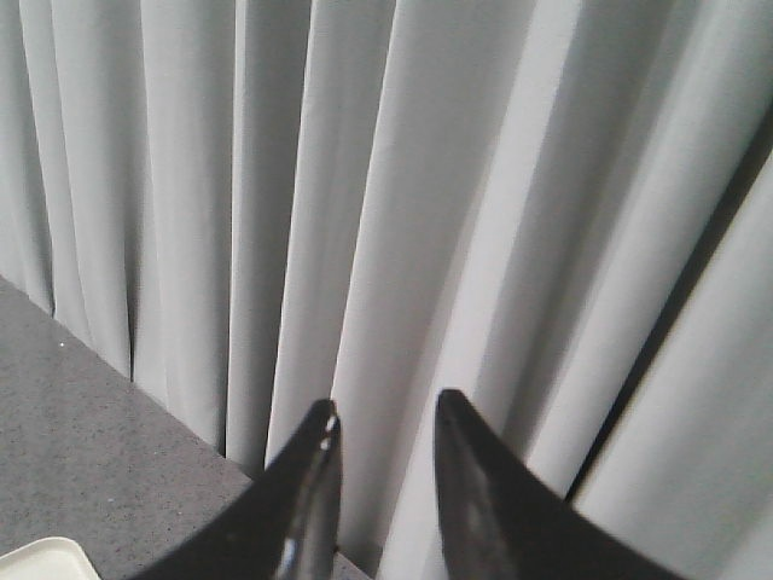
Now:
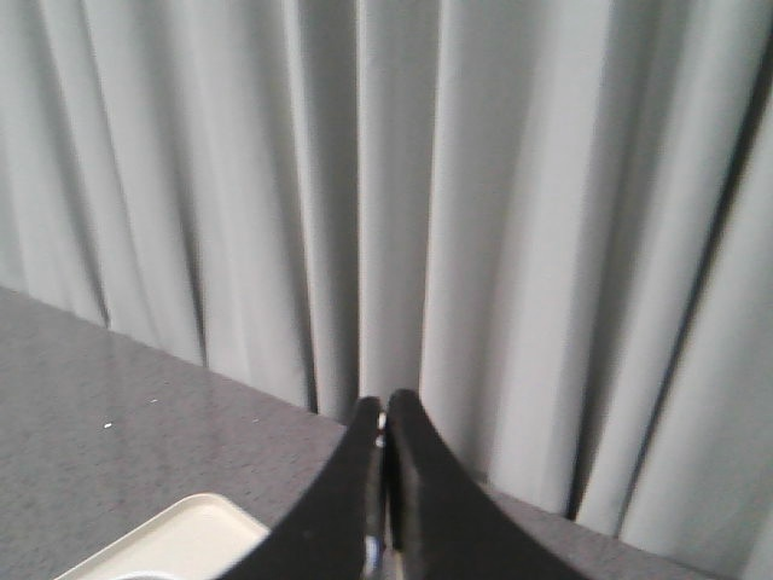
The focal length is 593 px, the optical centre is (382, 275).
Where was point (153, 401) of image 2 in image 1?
[61, 412]
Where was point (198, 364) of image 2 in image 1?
[124, 375]
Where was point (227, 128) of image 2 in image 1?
[157, 151]
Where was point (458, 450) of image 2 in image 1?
[350, 532]
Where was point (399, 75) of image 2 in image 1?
[325, 133]
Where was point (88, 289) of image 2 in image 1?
[38, 274]
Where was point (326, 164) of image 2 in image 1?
[250, 209]
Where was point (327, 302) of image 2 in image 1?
[241, 349]
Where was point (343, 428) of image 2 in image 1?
[243, 479]
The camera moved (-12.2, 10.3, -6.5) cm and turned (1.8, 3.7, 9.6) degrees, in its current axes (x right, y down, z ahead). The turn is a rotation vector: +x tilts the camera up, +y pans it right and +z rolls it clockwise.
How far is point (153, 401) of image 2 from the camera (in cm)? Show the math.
Match in image 1: (61, 412)
Lens distortion: small
Corrected for the turn = (61, 412) rotated by (-1.8, -3.7, -9.6) degrees = (37, 495)
Disparity in x = 37 - 153 = -116 px
Pixels from centre = 37 - 382 = -345 px
Depth = (focal length × move right - pixels from centre × move ahead) / disparity = (593 × (-12.2) - (-345) × (-6.5)) / (-116) = (-7234.6 - 2242.5) / (-116) = -9477.1 / (-116) = 81.7 cm
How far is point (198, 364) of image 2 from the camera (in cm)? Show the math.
Match in image 1: (124, 375)
Lens distortion: small
Corrected for the turn = (124, 375) rotated by (-1.8, -3.7, -9.6) degrees = (98, 444)
Disparity in x = 98 - 198 = -100 px
Pixels from centre = 98 - 382 = -284 px
Depth = (focal length × move right - pixels from centre × move ahead) / disparity = (593 × (-12.2) - (-284) × (-6.5)) / (-100) = (-7234.6 - 1846) / (-100) = -9080.6 / (-100) = 90.8 cm
